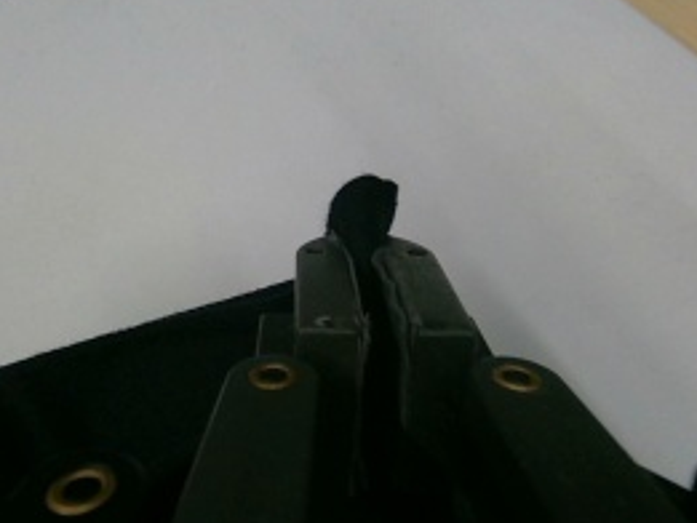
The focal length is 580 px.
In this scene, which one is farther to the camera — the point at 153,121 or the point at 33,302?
the point at 153,121

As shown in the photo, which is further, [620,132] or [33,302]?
[620,132]

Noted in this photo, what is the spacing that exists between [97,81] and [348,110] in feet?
0.34

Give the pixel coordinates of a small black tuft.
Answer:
(364, 204)

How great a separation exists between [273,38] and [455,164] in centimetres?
9.2

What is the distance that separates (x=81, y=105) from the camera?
0.22m

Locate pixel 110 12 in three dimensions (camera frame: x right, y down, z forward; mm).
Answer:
(-103, -109, 240)

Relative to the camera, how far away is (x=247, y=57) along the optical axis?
0.741 ft

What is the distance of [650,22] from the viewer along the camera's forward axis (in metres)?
0.23

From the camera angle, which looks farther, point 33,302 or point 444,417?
point 33,302

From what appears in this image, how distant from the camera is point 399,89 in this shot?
0.22 metres

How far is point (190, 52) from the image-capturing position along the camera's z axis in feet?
0.75

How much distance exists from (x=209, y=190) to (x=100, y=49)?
9.0 centimetres

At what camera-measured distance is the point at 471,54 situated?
223 millimetres

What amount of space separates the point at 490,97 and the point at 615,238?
6.7cm

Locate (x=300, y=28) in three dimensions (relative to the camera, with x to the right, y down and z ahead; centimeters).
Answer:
(-2.0, -9.5, 23.2)

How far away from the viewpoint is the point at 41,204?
0.20 m

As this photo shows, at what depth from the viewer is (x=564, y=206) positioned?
19.3 centimetres
